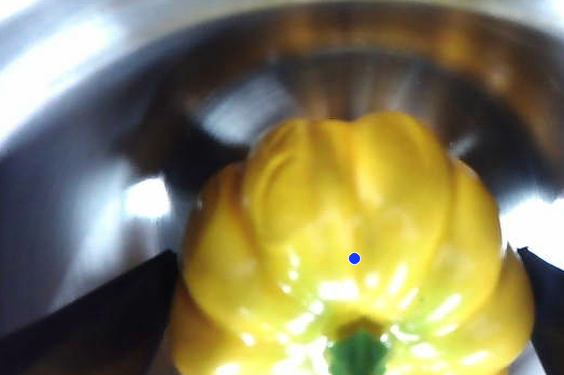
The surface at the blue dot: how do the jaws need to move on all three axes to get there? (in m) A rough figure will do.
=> right by 0.00 m, up by 0.02 m and back by 0.03 m
